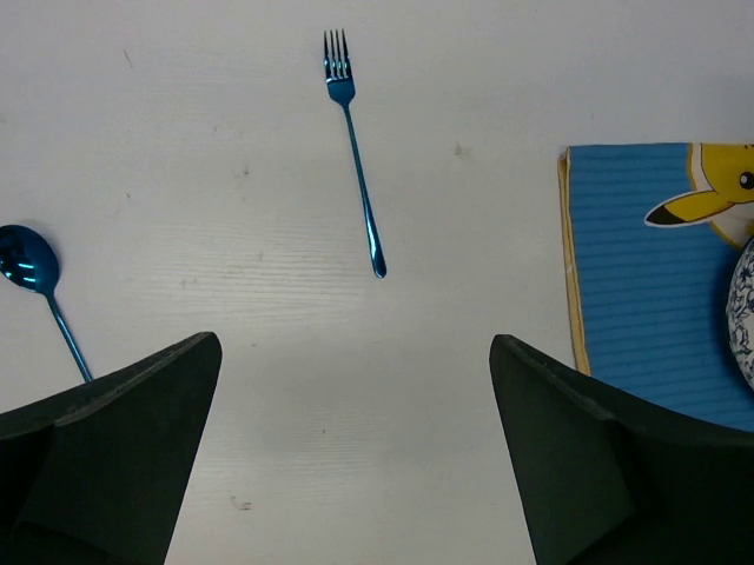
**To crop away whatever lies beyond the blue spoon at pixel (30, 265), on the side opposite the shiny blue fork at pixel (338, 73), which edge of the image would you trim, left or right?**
left

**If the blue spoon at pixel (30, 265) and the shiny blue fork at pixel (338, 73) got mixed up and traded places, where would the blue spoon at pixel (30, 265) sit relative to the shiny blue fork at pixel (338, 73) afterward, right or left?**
right

